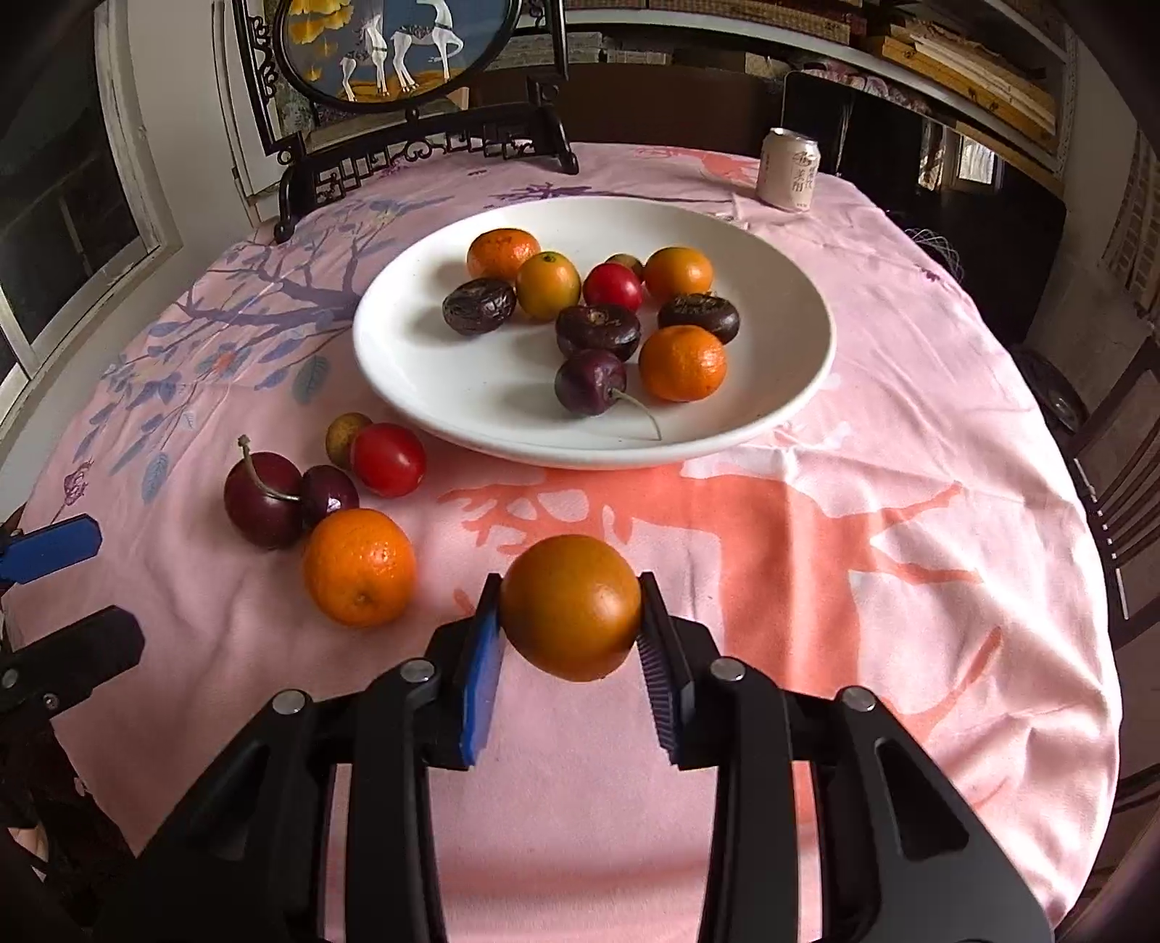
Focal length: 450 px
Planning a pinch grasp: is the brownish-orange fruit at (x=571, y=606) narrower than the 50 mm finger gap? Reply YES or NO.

YES

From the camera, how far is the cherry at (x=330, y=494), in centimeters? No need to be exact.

Around 15 cm.

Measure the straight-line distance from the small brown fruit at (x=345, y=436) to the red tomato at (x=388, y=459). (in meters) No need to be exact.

About 0.03 m apart.

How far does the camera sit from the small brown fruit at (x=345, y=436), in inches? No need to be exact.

Estimated at 7 in.

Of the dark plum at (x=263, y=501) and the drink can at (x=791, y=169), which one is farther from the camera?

The drink can is farther.

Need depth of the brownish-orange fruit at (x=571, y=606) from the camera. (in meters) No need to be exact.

Roughly 0.10 m from the viewpoint.

